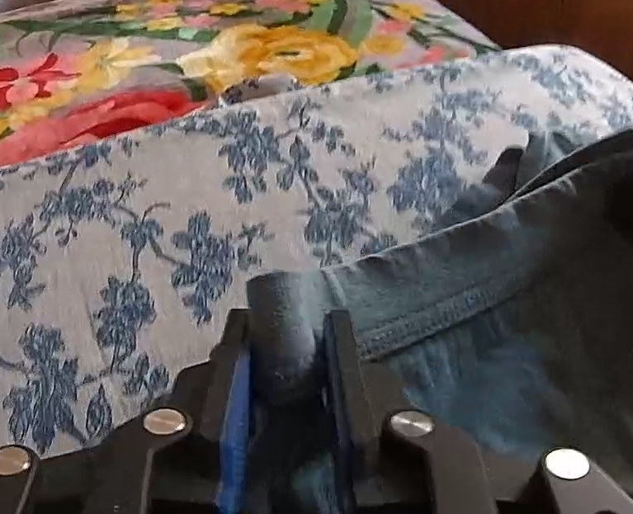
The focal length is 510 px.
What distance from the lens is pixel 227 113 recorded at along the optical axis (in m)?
0.262

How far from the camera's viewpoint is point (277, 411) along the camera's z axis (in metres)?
0.110

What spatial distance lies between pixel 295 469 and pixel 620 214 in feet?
0.468

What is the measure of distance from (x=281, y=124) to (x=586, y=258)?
0.551 ft

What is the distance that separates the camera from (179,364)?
0.556 feet

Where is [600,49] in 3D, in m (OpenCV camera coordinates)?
(0.808, -0.556, 1.183)

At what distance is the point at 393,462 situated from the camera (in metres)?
0.075

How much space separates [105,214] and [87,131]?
55.9 centimetres

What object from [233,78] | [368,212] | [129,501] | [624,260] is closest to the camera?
[129,501]

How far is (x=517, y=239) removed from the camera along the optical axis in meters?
0.150

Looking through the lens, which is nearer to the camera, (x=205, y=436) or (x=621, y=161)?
(x=205, y=436)

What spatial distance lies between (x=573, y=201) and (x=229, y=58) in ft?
2.674

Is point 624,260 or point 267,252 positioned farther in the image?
point 267,252

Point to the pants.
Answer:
(536,358)

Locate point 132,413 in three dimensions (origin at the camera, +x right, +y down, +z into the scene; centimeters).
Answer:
(-6.0, 5.3, 15.6)

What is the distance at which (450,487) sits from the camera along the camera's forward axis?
0.065 metres

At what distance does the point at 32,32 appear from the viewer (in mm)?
891

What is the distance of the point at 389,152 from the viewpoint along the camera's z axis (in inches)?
9.94
